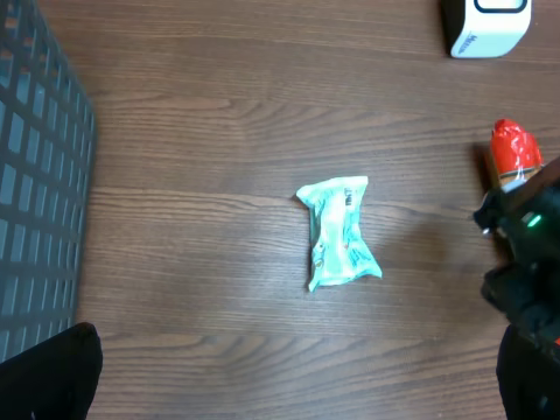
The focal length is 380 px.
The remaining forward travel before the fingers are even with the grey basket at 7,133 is 0.181m.
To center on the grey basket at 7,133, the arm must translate left.
